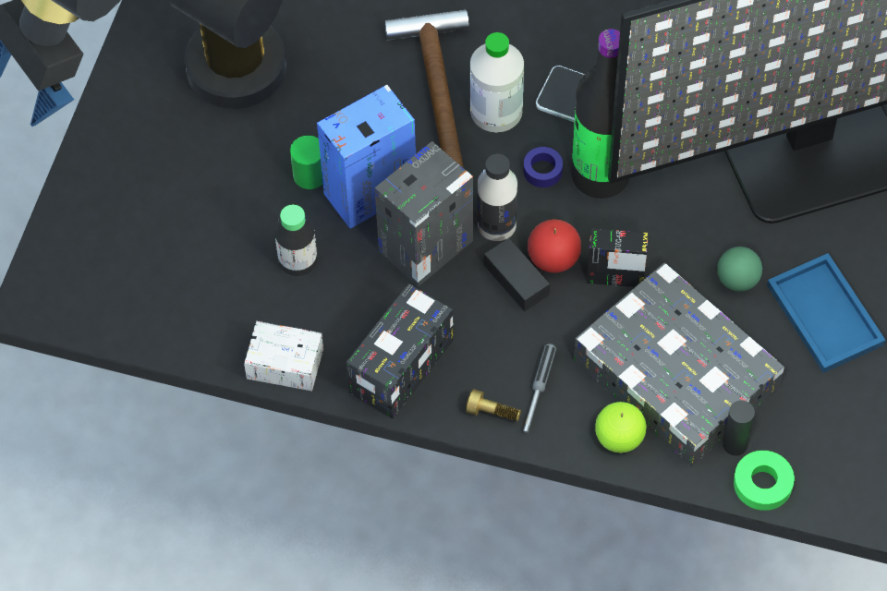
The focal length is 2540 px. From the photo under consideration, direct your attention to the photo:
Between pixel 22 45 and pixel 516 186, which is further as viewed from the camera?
pixel 516 186

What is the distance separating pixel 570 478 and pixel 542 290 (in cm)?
24.9

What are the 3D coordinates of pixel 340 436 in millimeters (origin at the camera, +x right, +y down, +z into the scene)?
(-159, 217, 3922)

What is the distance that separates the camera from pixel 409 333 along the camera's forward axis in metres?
3.094

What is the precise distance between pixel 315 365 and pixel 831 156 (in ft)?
2.396

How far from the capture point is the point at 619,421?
10.041 ft

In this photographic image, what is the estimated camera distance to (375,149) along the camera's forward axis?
3.144 meters

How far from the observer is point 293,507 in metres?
3.864

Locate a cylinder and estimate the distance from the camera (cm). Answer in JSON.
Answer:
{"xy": [307, 162], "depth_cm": 324.3}

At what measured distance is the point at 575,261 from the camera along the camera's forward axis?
3.202 metres

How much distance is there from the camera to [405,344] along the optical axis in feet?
10.128

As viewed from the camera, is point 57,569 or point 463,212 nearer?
point 463,212

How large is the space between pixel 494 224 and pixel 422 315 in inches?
7.19

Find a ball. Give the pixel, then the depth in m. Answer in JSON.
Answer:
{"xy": [739, 269], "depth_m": 3.167}

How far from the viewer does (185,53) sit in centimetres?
336.4

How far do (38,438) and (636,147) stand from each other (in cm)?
123.3

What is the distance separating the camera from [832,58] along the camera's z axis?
10.222 feet

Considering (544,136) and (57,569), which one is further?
(57,569)

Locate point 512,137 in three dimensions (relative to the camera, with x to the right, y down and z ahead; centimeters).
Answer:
(9.0, -20.8, 333.0)
